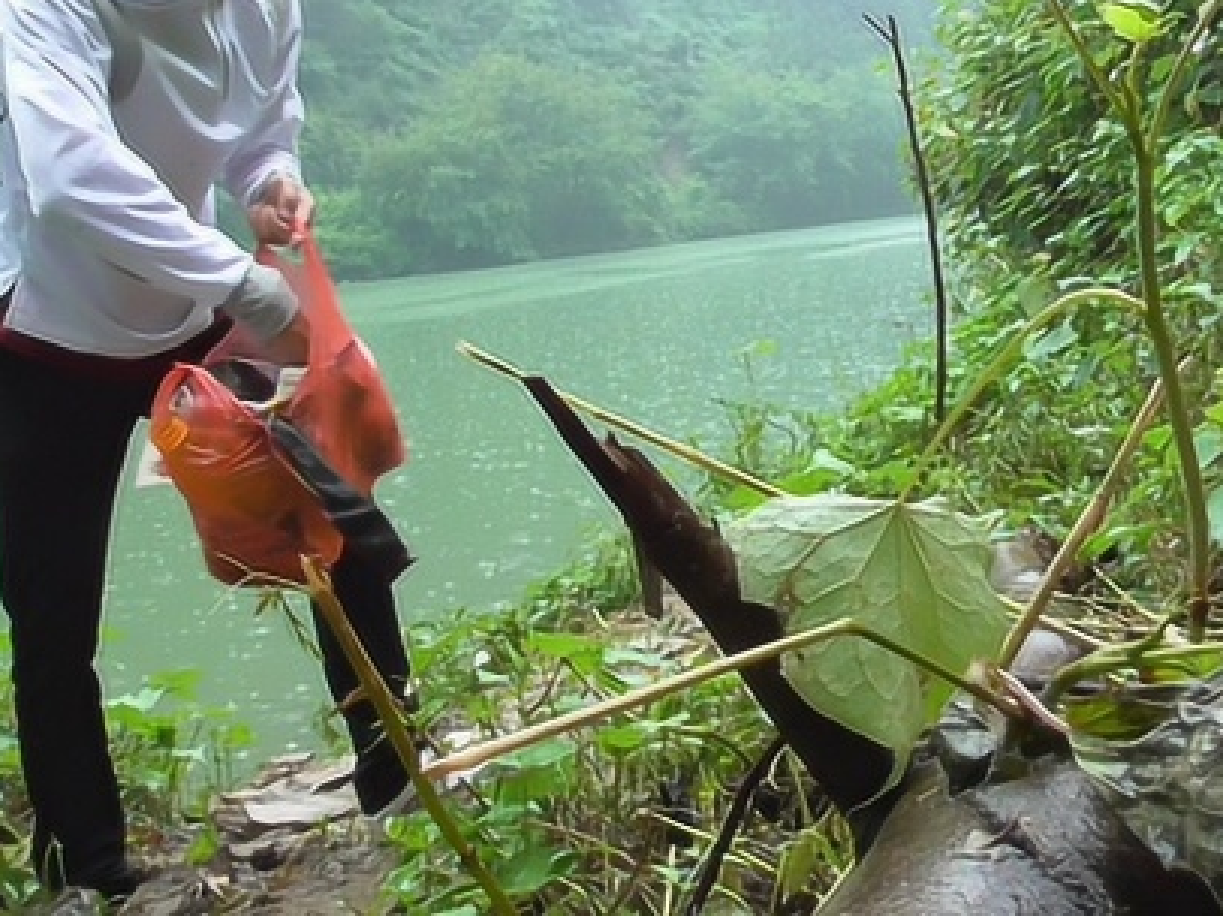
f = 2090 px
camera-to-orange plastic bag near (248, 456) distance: 3.07 metres.
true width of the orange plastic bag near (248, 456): 0.35 metres.
